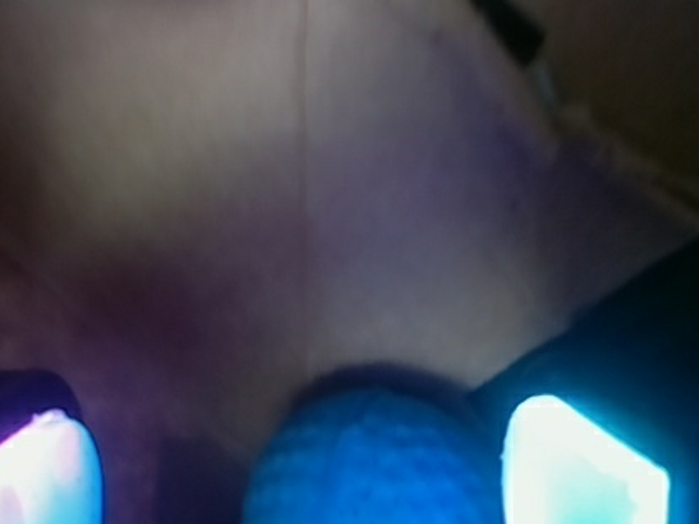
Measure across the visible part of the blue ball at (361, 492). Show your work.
Physical size ≈ 3.8 cm
Opposite edges: (245, 492), (500, 492)
Size in the image = 500 − 245 = 255 px
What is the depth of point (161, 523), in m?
0.116
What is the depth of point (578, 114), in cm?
7.2
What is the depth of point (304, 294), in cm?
9.4
